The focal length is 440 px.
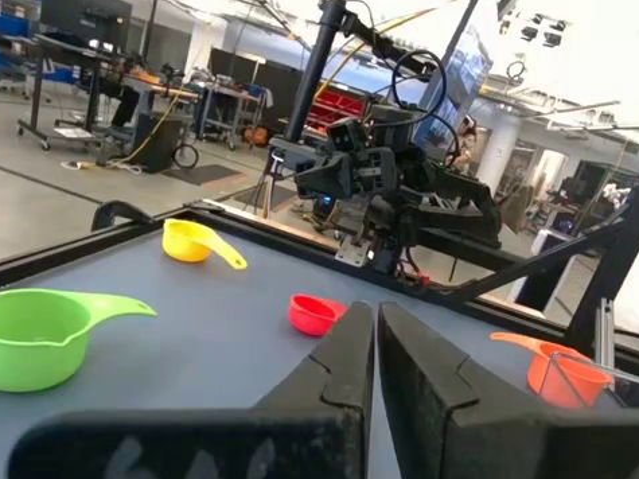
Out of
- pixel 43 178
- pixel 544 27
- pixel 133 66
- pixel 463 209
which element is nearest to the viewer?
pixel 463 209

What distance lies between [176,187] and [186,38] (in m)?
1.826

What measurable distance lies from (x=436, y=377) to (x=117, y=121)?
5.264 m

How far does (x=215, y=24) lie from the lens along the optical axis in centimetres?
497.0

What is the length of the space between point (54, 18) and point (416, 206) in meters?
4.618

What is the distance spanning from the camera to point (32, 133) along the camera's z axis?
14.301ft

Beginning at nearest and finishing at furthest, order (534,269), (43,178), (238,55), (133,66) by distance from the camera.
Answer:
1. (534,269)
2. (43,178)
3. (133,66)
4. (238,55)

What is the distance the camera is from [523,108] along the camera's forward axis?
4.193 metres

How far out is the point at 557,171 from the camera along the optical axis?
4262 millimetres

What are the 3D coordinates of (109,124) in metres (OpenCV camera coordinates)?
(-2.243, -1.232, 4.742)

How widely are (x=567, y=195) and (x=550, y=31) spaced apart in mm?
1569

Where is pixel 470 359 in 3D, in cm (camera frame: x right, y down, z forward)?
(2.5, 2.0, 7.1)

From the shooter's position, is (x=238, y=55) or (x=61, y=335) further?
(x=238, y=55)

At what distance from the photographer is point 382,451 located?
14.45 inches

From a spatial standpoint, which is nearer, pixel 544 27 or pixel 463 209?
pixel 463 209

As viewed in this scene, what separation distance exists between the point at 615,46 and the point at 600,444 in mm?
4962

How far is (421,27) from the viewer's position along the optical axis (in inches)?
150.88

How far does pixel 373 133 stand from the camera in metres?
0.676

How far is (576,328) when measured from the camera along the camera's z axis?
0.722 metres

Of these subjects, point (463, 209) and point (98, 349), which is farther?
point (463, 209)

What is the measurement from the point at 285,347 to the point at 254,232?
1.171 feet

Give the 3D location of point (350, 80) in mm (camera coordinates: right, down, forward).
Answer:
(329, -1677, 4585)

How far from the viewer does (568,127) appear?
13.516ft
